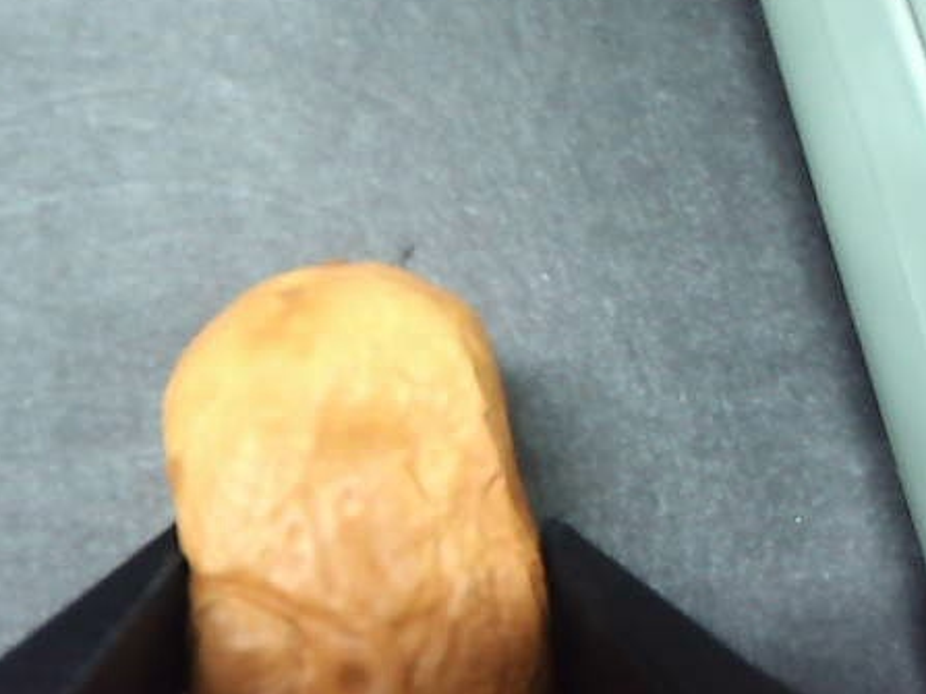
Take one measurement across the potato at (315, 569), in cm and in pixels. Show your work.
Physical span ≈ 4.0 cm
Opposite edges: (192, 590), (539, 532)
Apparent span = √((539 - 192)² + (590 - 532)²) = 352 px
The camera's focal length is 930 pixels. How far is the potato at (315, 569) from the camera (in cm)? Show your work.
Depth = focal length × physical span / apparent span = 930 × 4.0 / 352 = 10.6 cm
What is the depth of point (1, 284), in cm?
16.3
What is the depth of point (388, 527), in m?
0.099
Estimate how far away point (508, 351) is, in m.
0.169
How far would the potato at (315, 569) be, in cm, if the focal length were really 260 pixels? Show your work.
Depth = focal length × physical span / apparent span = 260 × 4.0 / 352 = 3.0 cm
